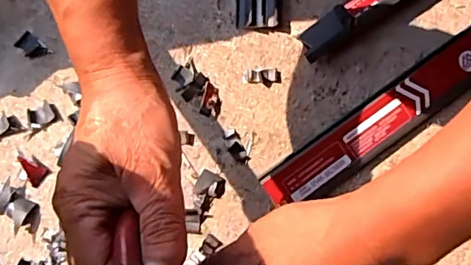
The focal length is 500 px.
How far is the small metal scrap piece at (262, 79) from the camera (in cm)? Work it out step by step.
Edge pixels: (242, 78), (281, 78)
Real span ≈ 4.3 cm
Span in pixels = 281 - 242 = 39 px
Depth = focal length * real span / span in pixels = 500 * 4.3 / 39 = 55.1 cm
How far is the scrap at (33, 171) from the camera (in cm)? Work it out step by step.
Edge pixels: (16, 156), (45, 180)
Real span ≈ 3.8 cm
Span in pixels = sqrt((45 - 16)^2 + (180 - 156)^2) = 38 px
Depth = focal length * real span / span in pixels = 500 * 3.8 / 38 = 50.0 cm
